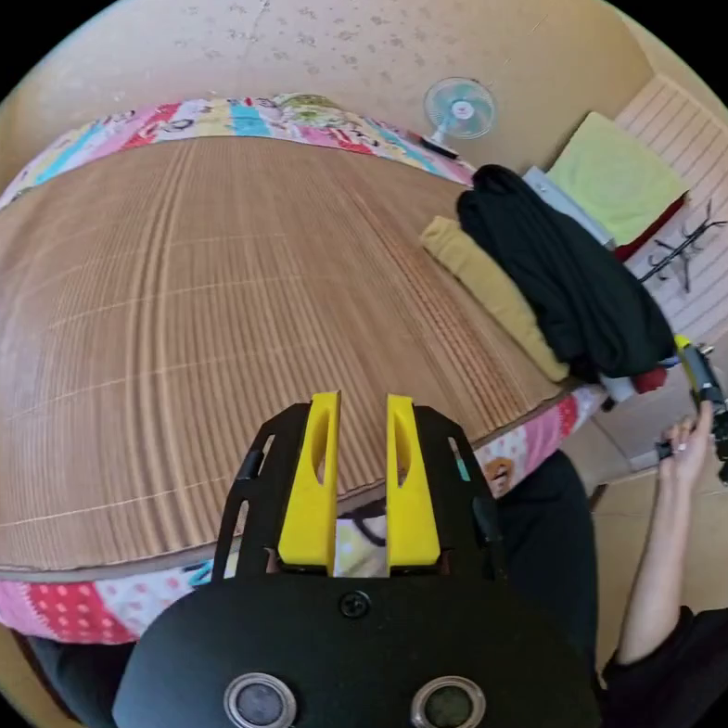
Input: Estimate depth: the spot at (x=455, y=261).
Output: 44.3cm
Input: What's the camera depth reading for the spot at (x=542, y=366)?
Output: 39.1cm
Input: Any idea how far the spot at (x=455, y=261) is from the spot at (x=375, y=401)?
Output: 33.5cm
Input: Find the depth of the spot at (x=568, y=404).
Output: 38.6cm
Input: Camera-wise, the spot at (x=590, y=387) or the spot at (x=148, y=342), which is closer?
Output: The spot at (x=148, y=342)
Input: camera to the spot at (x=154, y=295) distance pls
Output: 21.6cm
